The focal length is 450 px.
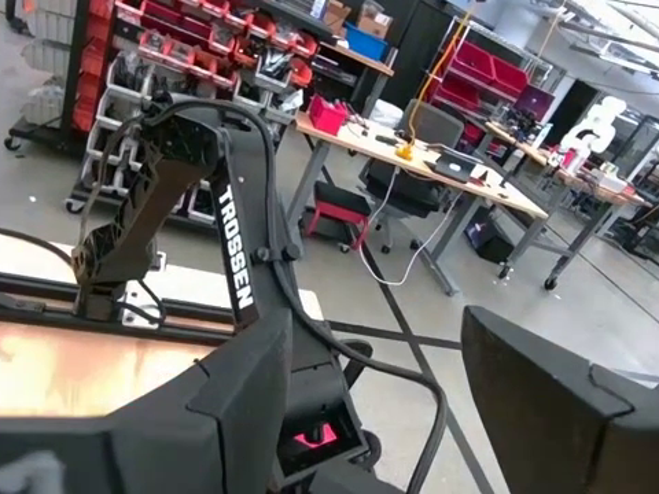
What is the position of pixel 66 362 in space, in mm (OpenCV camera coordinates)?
(-337, 149, 567)

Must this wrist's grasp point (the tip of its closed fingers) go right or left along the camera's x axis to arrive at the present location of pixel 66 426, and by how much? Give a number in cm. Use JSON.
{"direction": "left", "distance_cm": 3.2}

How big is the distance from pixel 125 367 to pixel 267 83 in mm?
1743

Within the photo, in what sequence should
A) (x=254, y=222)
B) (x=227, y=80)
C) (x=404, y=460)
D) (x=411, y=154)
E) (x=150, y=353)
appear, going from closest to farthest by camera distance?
1. (x=254, y=222)
2. (x=150, y=353)
3. (x=404, y=460)
4. (x=227, y=80)
5. (x=411, y=154)

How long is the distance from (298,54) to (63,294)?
1781 millimetres

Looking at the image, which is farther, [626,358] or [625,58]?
[625,58]

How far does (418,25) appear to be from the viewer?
504.4 cm

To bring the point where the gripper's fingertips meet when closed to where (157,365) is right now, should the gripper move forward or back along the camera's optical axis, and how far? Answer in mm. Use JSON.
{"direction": "forward", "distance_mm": 512}

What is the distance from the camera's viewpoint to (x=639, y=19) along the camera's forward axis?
15.625ft

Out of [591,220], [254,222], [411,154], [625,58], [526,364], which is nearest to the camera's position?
[526,364]

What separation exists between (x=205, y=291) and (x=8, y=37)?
411.0 centimetres

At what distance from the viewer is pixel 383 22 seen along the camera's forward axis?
4914 millimetres

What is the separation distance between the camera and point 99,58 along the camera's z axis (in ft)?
7.13

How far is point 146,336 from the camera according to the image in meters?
0.65

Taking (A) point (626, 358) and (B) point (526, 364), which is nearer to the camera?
(B) point (526, 364)

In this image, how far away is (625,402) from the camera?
6.0cm

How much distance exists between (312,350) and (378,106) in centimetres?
475.0

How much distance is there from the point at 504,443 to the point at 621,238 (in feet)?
21.31

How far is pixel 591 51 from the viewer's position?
5.14m

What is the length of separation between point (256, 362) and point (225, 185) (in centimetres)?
27.3

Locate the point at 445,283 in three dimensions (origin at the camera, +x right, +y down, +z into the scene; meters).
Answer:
(0.820, 0.257, 3.136)

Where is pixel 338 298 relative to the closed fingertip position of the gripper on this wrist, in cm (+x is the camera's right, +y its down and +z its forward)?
(4.0, 27.1, 240.4)

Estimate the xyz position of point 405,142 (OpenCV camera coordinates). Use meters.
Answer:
(0.492, -0.676, 2.867)

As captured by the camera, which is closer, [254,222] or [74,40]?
[254,222]

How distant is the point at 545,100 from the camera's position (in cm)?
424.1

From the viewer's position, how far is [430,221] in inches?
154.44

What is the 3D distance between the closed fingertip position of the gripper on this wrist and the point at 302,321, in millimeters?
211
